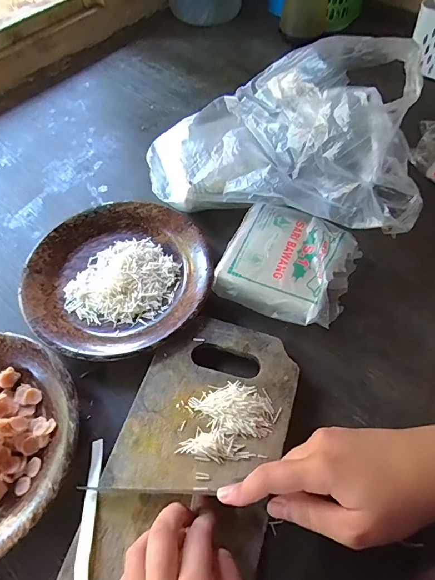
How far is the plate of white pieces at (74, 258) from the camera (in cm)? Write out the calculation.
Edges: (20, 281), (212, 281)
True size ≈ 20.1 cm
Apparent size = 212 - 20 = 192 px
Focal length ≈ 380 px
Distance from the camera = focal length · true size / apparent size = 380 · 20.1 / 192 = 39.8 cm
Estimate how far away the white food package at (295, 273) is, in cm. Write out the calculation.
Edges: (226, 247), (347, 290)
True size ≈ 13.3 cm
Apparent size = √((347 - 226)² + (290 - 247)²) = 128 px
Distance from the camera = focal length · true size / apparent size = 380 · 13.3 / 128 = 39.5 cm
